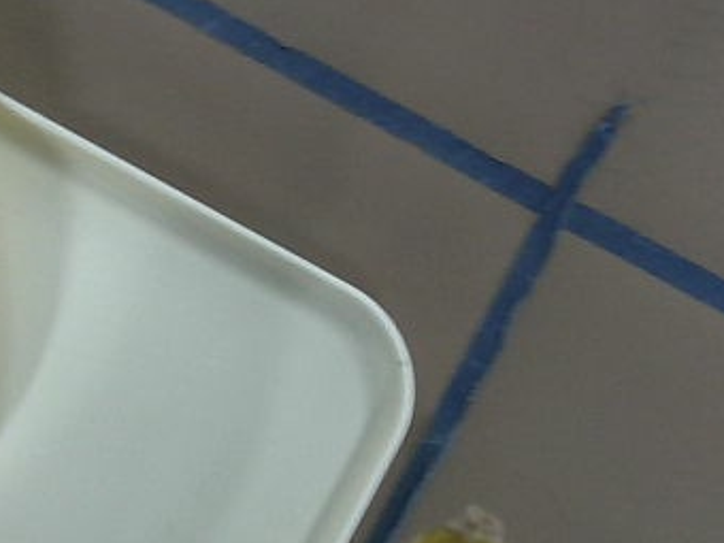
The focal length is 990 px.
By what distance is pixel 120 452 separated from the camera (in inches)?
12.38

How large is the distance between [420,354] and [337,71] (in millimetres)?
96

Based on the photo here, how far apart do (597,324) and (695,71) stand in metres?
0.09

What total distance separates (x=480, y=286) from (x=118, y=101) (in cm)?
13.3

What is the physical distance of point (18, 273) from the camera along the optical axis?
0.32 metres

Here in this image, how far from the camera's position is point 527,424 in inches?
12.48

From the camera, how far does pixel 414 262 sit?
0.32 meters

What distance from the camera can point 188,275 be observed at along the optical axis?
0.32 metres

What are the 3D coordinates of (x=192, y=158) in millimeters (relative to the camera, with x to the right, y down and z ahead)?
(-55, -37, 325)

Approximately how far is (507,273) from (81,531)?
0.522 feet

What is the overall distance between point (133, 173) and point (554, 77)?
14.1 cm

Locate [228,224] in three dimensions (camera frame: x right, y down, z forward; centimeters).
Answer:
(-4.3, -1.5, 31.9)

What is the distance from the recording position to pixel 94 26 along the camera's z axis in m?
0.33

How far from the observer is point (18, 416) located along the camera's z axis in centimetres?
31.6

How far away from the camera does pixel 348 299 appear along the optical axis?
31.6cm

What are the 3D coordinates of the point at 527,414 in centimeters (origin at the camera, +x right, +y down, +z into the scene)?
(5.3, 4.6, 31.7)

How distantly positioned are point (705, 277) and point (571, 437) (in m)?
0.07

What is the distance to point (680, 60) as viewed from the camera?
327mm
